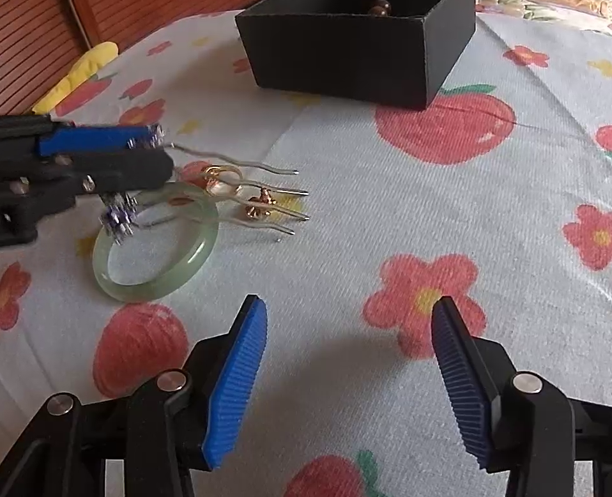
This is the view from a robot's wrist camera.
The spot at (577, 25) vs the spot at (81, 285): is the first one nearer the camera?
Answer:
No.
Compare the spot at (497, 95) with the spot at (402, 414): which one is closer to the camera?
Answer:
The spot at (402, 414).
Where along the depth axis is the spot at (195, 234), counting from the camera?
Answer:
Approx. 0.182 m.
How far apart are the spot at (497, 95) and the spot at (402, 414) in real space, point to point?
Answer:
Approx. 0.185 m.
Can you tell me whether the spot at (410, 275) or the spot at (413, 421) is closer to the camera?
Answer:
The spot at (413, 421).
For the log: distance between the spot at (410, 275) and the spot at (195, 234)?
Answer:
Approx. 0.100 m.
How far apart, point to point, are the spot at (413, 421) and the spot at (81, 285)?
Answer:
Approx. 0.166 m.
